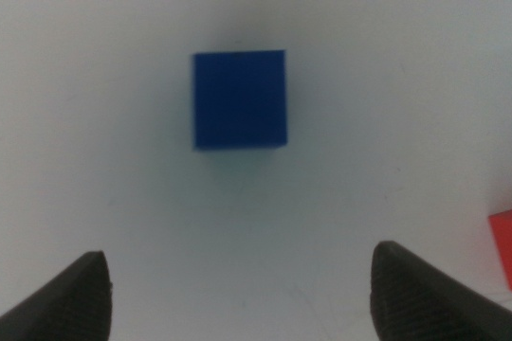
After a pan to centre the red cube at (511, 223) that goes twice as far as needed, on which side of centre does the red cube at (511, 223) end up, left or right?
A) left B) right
A
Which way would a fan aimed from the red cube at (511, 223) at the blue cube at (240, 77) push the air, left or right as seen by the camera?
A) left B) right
A
